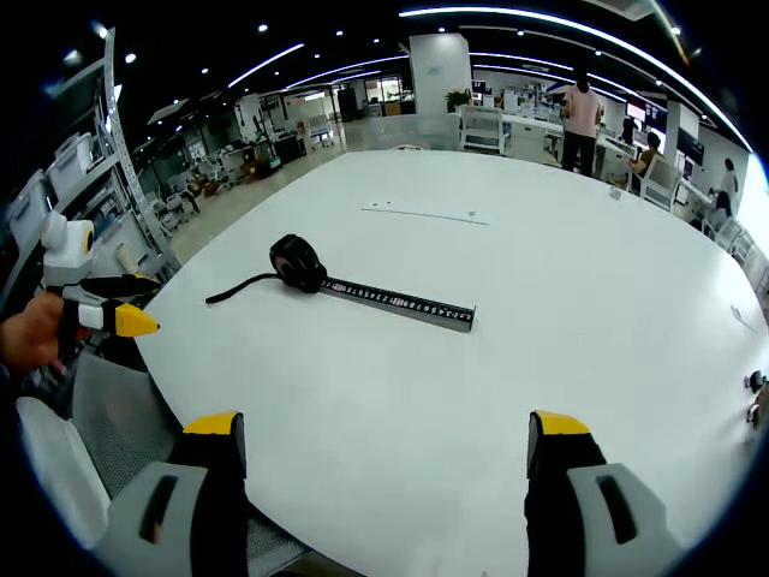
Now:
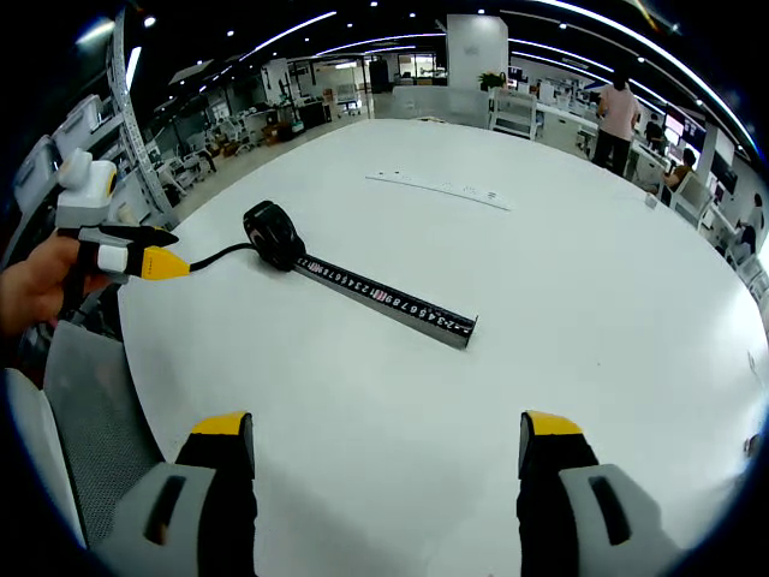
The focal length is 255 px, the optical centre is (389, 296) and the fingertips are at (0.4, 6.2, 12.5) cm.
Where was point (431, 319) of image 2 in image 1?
[441, 313]
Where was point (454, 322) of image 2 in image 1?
[459, 313]
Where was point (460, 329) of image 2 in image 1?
[464, 317]
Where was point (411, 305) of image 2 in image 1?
[424, 306]
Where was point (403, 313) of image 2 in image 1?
[417, 312]
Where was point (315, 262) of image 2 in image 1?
[338, 283]
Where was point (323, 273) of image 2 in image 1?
[347, 291]
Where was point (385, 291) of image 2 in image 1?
[401, 298]
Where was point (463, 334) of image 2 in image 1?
[467, 320]
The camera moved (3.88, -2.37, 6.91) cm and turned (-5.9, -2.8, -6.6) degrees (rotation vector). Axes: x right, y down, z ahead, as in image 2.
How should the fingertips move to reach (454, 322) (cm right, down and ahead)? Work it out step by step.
In image 1: (459, 313)
Lens distortion: small
With the camera's turn undone = (459, 313) rotated by (5.9, 2.8, 6.6) degrees = (471, 296)
Parallax in y = 296 − 322 = -26 px
Pixels from centre = 296 − 296 = 0 px
Depth = (focal length × move down − pixels from centre × move ahead) ÷ parallax = (255 × (-2.37) − 0 × 6.91) ÷ (-26) = (-604.35 − 0) ÷ (-26) = -604.35 ÷ (-26) = 23.2 cm
Right of the camera ≈ 6.1 cm
Down from the camera ≈ 2.4 cm
From the fingertips = (right, down, depth) − fingertips = (6.1, 2.4, 23.2) − (0.4, 6.2, 12.5) = (5.7, -3.8, 10.7) cm
Is that point where the fingertips would close? no
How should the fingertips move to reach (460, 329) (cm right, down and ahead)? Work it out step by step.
In image 1: (464, 317)
Lens distortion: small
With the camera's turn undone = (464, 317) rotated by (5.9, 2.8, 6.6) degrees = (476, 300)
Parallax in y = 300 − 329 = -29 px
Pixels from centre = 300 − 296 = 4 px
Depth = (focal length × move down − pixels from centre × move ahead) ÷ parallax = (255 × (-2.37) − 4 × 6.91) ÷ (-29) = (-604.35 − 27.64) ÷ (-29) = -631.99 ÷ (-29) = 21.8 cm
Right of the camera ≈ 6.3 cm
Down from the camera ≈ 2.9 cm
From the fingertips = (right, down, depth) − fingertips = (6.3, 2.9, 21.8) − (0.4, 6.2, 12.5) = (5.9, -3.3, 9.3) cm
Is that point where the fingertips would close? no
